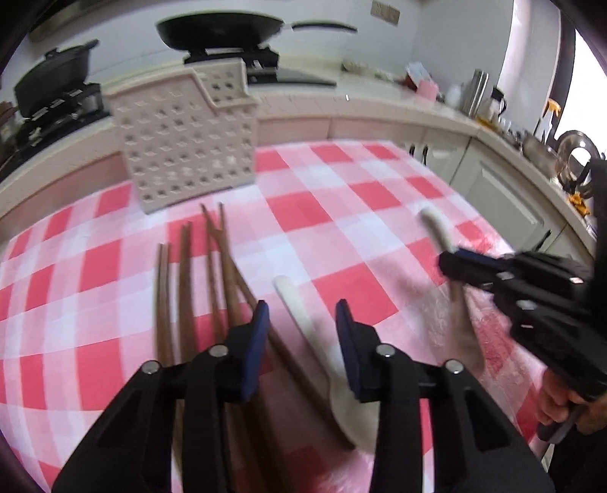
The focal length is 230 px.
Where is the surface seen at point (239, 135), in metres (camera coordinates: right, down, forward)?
(-0.066, -0.119, 0.217)

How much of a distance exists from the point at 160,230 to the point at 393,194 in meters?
0.29

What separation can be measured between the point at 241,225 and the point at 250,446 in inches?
7.63

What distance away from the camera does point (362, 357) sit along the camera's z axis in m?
0.08

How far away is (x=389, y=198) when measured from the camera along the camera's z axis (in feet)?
0.95

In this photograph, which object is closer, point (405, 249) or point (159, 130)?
point (159, 130)

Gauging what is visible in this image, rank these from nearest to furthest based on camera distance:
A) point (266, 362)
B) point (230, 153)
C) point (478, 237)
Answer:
point (266, 362)
point (230, 153)
point (478, 237)

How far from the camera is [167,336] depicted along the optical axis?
5.65 inches

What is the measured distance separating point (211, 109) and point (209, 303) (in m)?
0.17

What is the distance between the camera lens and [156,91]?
0.14 metres

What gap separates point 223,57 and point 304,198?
377 mm

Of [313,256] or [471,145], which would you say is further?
[471,145]

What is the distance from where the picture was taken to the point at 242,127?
212 millimetres

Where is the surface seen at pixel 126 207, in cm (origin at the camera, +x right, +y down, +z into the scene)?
(-22.0, -5.3, 22.9)

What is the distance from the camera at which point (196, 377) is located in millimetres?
63

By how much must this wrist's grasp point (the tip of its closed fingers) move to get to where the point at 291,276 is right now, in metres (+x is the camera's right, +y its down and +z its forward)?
(-0.009, -0.012, 0.064)

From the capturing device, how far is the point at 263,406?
0.12m

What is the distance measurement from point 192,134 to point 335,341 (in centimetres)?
22.3

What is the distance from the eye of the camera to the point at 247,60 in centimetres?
36.4

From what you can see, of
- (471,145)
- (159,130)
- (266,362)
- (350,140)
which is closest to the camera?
(266,362)

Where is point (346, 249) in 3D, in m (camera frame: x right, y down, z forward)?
(0.042, 0.000, 0.222)

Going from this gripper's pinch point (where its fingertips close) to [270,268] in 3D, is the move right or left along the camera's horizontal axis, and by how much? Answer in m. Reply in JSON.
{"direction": "left", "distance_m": 0.027}

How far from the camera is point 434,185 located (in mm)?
347

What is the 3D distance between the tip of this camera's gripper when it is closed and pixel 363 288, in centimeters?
8.3

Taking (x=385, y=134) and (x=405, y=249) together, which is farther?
(x=385, y=134)

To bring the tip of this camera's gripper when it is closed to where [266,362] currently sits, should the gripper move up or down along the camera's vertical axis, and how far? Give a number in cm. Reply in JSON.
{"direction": "down", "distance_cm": 4.2}

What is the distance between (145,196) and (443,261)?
0.914 ft
